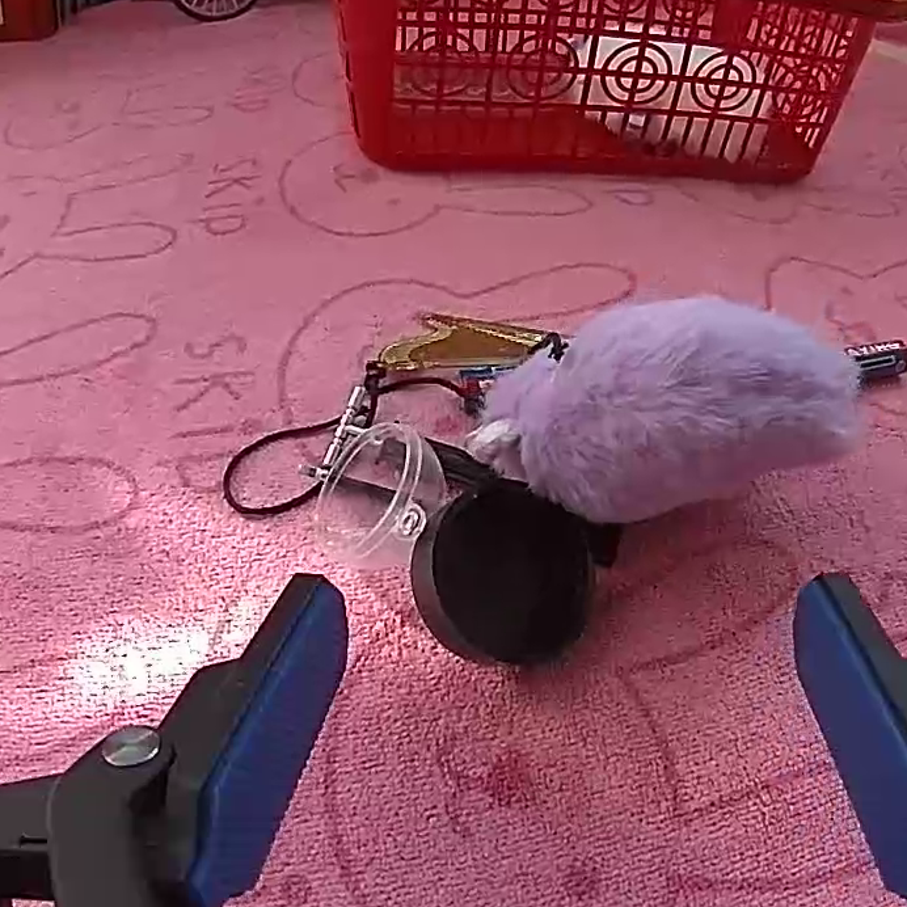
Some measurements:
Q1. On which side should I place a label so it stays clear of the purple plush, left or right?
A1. left

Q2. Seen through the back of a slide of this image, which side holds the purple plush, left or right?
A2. left

